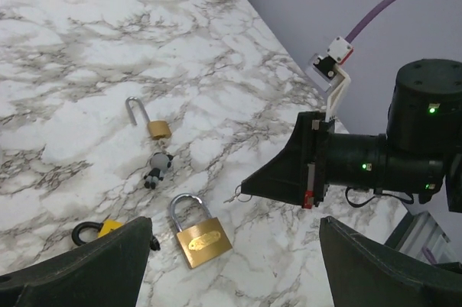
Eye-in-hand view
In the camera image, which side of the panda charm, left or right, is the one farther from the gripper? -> Left.
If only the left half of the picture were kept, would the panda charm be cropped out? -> No.
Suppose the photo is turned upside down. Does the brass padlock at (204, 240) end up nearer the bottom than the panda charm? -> No.
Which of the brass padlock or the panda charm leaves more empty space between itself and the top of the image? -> The brass padlock.
